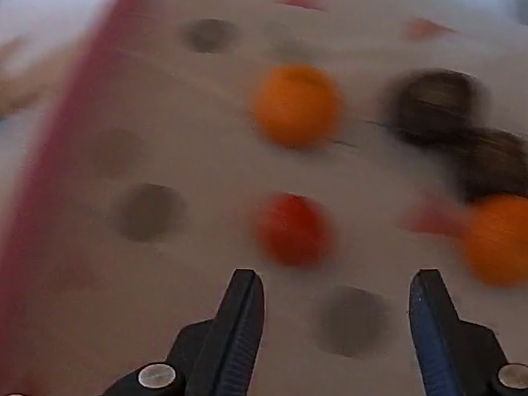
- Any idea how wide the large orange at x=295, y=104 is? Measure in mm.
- About 41 millimetres.
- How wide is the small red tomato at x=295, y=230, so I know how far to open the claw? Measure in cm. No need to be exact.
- It's about 3 centimetres across.
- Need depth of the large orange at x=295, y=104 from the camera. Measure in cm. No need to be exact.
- 22 centimetres or so.
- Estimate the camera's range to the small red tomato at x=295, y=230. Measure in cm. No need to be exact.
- I'd estimate 19 centimetres.
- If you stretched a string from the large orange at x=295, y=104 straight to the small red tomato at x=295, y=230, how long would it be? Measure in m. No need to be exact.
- Estimated: 0.06 metres.
